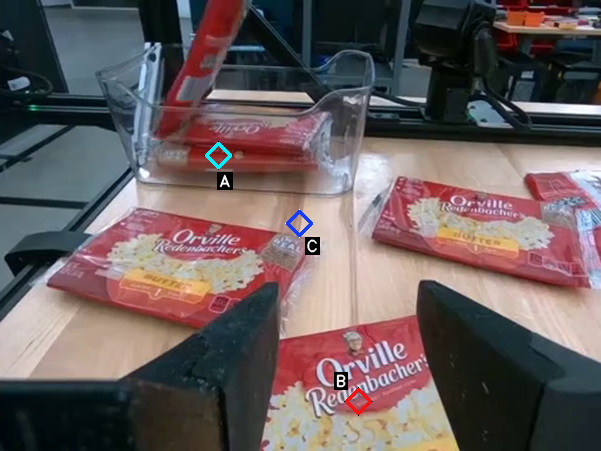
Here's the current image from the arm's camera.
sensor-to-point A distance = 40 centimetres.
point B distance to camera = 20 centimetres.
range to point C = 35 centimetres.
